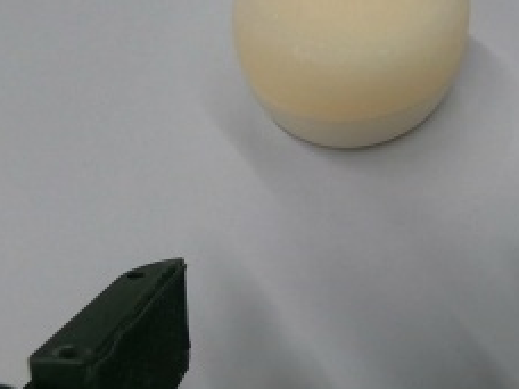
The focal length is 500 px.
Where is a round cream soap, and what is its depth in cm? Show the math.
Pixel: (351, 42)
Edges: (242, 62), (458, 62)
Apparent size = 458 - 242 = 216 px
Real size: about 5.7 cm
Depth = focal length * real size / apparent size = 500 * 5.7 / 216 = 13.2 cm
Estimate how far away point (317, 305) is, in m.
0.127
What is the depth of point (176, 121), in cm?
15.6
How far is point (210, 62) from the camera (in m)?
0.166
